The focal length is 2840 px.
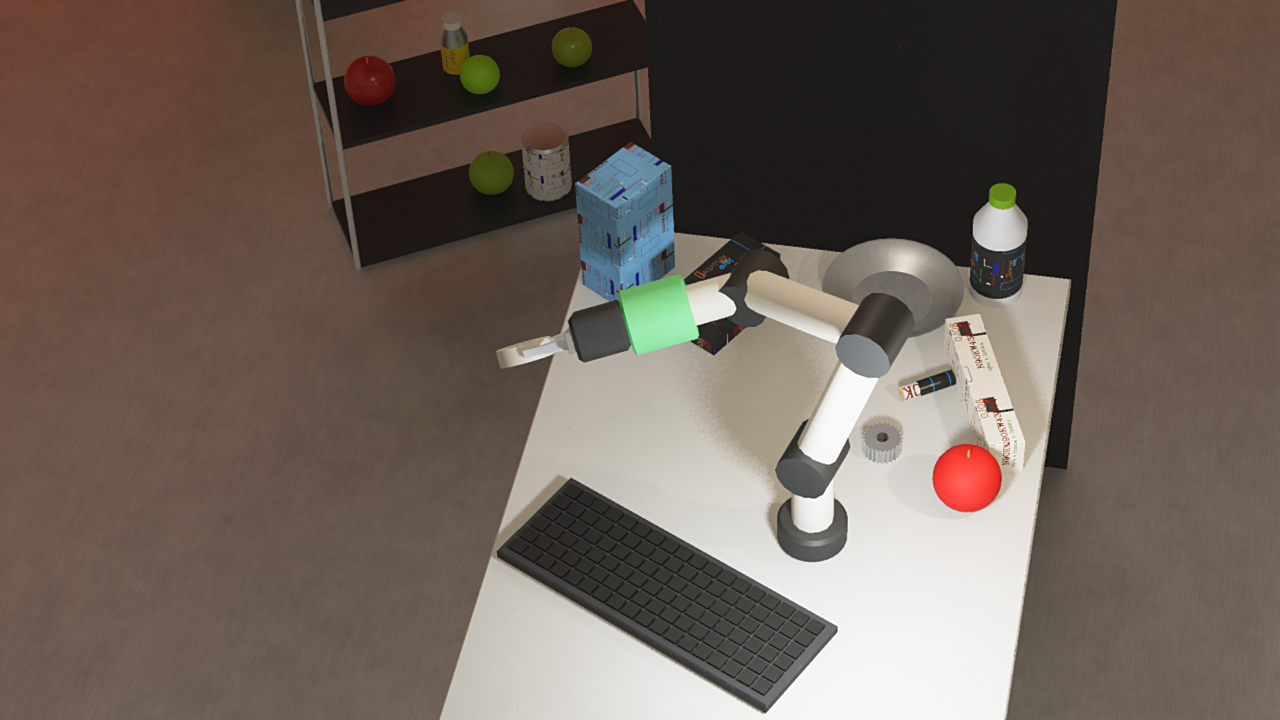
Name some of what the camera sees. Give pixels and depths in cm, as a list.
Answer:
- box (625, 222): 324.7 cm

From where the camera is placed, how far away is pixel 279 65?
4.796 m

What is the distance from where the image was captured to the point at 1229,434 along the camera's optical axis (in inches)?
163.30

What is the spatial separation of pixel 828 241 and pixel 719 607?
987 mm

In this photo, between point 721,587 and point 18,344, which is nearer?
point 721,587

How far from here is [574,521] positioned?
10.161ft

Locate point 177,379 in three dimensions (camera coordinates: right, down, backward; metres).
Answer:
(-0.700, 0.030, -4.304)

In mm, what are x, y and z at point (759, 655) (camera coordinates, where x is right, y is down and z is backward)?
(124, 308, -2960)

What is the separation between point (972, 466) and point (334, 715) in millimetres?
1173

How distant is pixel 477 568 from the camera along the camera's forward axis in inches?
158.61

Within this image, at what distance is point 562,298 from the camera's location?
14.407 ft

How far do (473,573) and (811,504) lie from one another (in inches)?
43.36

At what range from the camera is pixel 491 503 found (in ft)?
13.487

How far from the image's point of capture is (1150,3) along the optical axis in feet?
15.815

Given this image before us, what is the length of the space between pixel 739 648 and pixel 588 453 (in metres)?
0.332

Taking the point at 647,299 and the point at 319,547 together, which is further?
the point at 319,547

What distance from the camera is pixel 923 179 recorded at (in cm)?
376.1

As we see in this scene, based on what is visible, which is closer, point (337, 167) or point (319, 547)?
point (319, 547)
